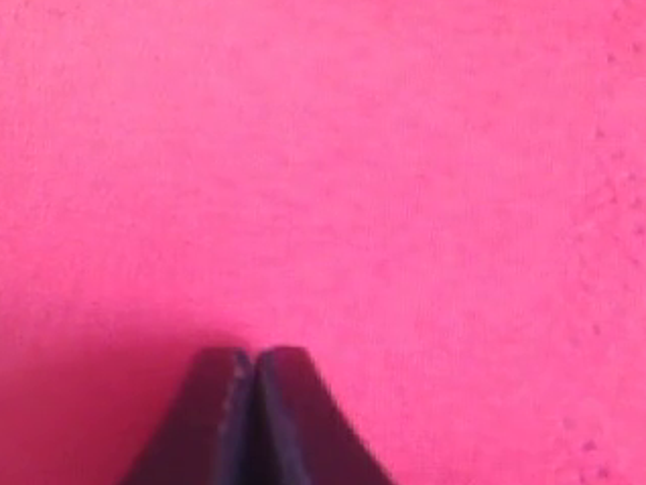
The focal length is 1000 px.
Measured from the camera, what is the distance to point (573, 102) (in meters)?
0.123

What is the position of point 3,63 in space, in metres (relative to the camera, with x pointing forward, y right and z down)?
(0.116, -0.038, -0.021)

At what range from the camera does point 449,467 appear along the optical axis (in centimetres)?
12.1

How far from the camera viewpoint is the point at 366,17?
0.121 m

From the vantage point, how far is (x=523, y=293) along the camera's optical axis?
0.401 feet

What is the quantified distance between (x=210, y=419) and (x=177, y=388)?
0.068ft

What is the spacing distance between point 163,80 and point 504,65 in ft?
0.136

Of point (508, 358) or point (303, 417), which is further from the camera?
point (508, 358)

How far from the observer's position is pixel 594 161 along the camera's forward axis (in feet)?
0.405

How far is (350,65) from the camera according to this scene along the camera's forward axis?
12.0cm

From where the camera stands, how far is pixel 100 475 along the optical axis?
4.62 inches

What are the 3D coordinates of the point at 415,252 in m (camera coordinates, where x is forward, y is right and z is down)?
(0.121, 0.011, 0.001)

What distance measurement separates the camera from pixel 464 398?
121 mm

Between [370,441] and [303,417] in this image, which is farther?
[370,441]

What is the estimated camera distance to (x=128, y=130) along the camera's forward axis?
11.8 centimetres

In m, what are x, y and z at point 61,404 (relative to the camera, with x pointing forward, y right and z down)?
(0.117, -0.030, 0.019)

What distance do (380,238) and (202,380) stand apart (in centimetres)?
2.8

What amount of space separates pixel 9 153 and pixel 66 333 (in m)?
0.022

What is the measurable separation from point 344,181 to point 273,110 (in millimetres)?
12

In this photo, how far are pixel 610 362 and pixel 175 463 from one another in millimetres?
57
